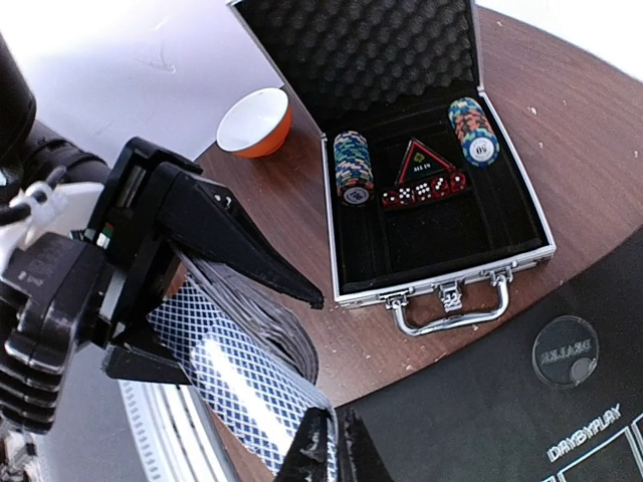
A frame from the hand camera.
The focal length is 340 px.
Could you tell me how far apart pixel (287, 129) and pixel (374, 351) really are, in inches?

12 inches

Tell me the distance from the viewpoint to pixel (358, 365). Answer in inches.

12 inches

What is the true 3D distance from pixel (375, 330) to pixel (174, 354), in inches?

9 inches

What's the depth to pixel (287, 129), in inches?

18 inches

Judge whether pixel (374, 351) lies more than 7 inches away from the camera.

yes

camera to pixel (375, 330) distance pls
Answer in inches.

12 inches

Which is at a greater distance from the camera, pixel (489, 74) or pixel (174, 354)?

pixel (489, 74)

